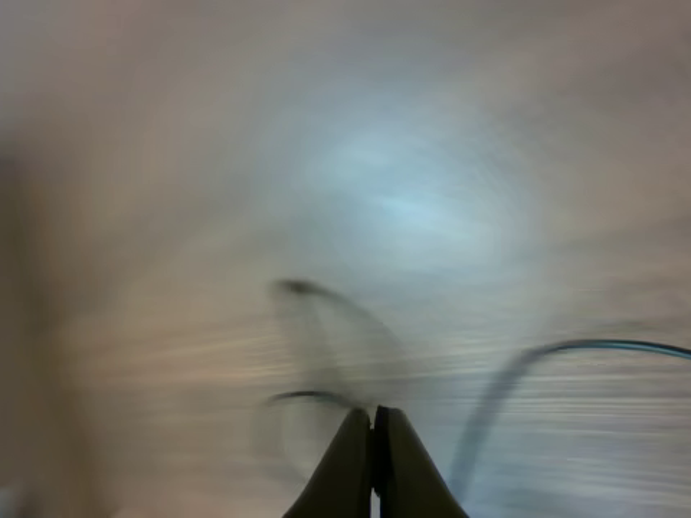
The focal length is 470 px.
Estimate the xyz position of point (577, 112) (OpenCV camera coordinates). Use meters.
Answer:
(0.098, -0.062, 0.189)

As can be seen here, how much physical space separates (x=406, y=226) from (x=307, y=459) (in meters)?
0.211

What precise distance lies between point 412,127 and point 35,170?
1.964ft

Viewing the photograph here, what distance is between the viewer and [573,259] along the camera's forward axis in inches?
7.94

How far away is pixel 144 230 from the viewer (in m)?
0.468

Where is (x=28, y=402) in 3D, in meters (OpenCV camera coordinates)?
(-0.475, 0.215, 0.732)

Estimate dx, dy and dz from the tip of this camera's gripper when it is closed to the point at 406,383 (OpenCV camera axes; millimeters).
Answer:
(31, 41, 186)

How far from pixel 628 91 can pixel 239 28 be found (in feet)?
0.823

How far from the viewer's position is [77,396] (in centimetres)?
70.8

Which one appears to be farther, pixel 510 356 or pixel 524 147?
pixel 510 356

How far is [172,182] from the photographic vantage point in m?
0.417

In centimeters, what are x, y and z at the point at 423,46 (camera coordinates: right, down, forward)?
(4.0, -10.7, 23.1)

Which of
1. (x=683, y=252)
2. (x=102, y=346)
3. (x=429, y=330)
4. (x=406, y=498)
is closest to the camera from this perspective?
(x=406, y=498)

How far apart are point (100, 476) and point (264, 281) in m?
0.562

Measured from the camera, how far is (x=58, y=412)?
754mm

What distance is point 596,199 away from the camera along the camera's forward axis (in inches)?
7.51

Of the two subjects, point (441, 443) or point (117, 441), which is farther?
point (117, 441)

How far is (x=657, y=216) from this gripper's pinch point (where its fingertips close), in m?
0.153

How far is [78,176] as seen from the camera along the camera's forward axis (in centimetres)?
55.0

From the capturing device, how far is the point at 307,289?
0.325m

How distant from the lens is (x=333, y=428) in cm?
33.4

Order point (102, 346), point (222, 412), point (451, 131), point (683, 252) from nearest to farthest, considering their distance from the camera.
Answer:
point (683, 252), point (451, 131), point (222, 412), point (102, 346)

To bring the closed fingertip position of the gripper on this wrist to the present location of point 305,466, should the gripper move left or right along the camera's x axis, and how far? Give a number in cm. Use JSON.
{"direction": "left", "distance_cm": 3.7}

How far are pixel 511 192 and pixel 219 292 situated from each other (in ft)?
0.872

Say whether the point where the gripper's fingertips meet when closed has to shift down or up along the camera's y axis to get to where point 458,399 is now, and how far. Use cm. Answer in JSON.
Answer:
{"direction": "down", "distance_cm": 4.4}

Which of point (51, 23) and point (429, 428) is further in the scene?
point (51, 23)
